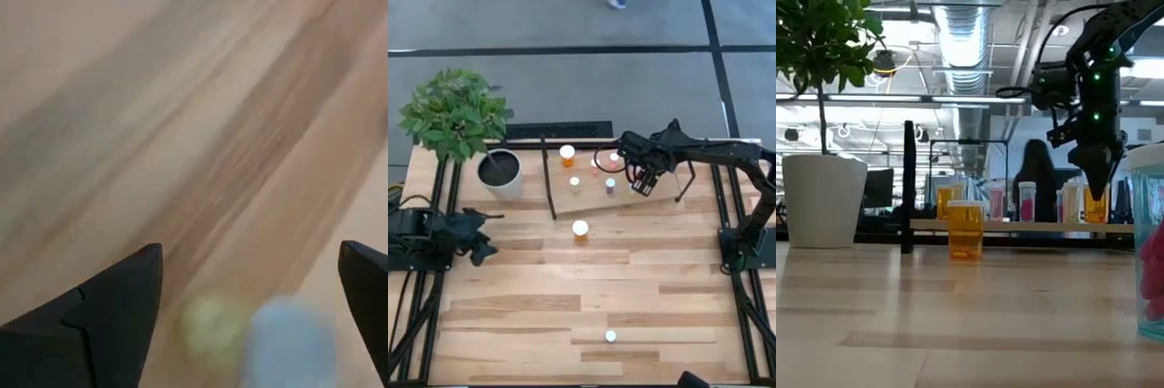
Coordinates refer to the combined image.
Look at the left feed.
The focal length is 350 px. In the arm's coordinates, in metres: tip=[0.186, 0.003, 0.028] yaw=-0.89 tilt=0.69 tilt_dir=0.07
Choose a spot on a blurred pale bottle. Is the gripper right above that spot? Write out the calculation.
Blurred pale bottle: pixel (286, 340)
Spot straight below the gripper: (205, 260)
Gap right in the image: about 0.039 m
Gap up in the image: about -0.034 m
Image right, in the arm's axes = (cos(yaw), sin(yaw)) = (cos(-0.89), sin(-0.89)) = (0.629, -0.777)
Image up, in the arm's axes = (-sin(yaw), cos(yaw)) = (0.777, 0.629)
Move = gap right * image right + gap up * image up = 0.039 * (0.629, -0.777) + (-0.034) * (0.777, 0.629) = (-0.002, -0.052) m
New position = tip + move = (0.186, 0.003) + (-0.002, -0.052) = (0.184, -0.049) m
Length of the move = sqrt((-0.002)^2 + (-0.052)^2) = 0.052 m
Lined up (within 0.02 m)? 0.052 >= 0.02, so no
